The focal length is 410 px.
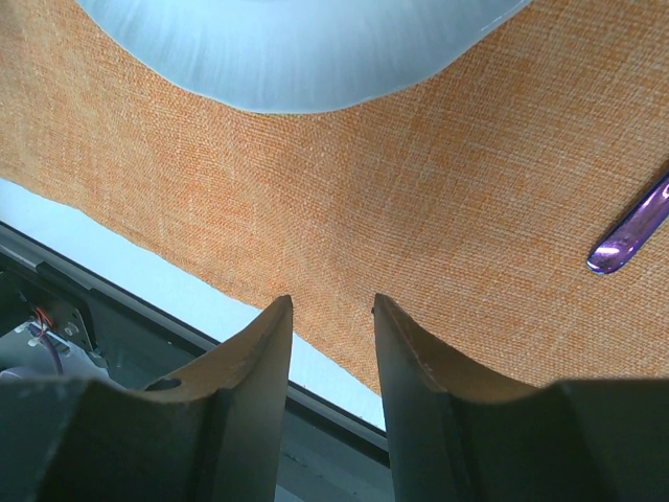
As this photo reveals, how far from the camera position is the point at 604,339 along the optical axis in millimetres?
162

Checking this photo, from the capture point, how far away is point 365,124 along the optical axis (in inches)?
6.05

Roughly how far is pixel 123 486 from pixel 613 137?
0.151 meters

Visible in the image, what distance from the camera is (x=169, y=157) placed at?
21.5cm

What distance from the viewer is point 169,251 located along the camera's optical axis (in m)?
0.256

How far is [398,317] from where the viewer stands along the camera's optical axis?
11.7 centimetres

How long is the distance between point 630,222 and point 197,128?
0.602 ft

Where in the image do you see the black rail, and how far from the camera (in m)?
(62, 303), 0.382 m

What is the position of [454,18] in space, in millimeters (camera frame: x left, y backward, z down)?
(-28, -96, -57)

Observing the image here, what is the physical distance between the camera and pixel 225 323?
290 millimetres

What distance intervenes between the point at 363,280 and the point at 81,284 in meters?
0.308

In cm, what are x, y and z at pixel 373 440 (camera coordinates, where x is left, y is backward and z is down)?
(-2.7, -28.5, 12.9)

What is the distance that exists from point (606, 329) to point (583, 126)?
8.3cm

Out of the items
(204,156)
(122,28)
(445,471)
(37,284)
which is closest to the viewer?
(445,471)

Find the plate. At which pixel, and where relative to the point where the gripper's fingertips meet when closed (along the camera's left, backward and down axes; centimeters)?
(303, 43), offset (0.8, 3.1, -8.0)

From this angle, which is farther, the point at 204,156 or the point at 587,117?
the point at 204,156

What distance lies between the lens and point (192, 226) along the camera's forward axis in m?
0.235

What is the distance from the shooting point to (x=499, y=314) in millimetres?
174

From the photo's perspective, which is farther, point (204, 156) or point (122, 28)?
point (204, 156)
